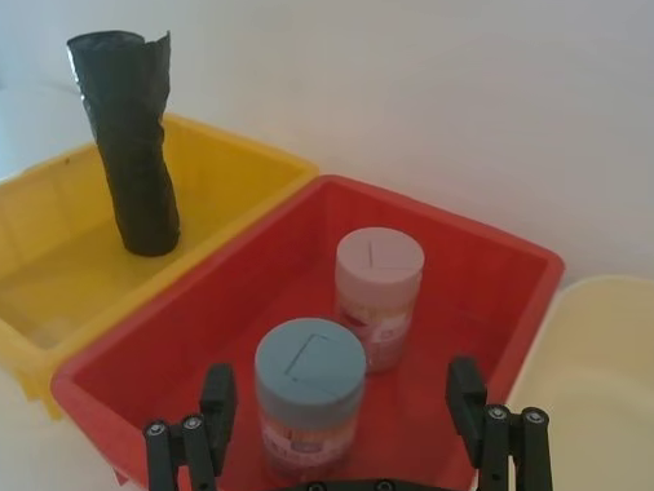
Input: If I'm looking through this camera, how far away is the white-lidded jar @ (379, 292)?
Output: About 27.4 cm
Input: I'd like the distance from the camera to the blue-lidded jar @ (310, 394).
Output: About 20.9 cm
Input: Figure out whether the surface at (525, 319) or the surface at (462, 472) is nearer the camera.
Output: The surface at (462, 472)
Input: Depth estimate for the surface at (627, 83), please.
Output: About 31.1 cm
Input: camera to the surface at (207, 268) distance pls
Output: About 29.3 cm
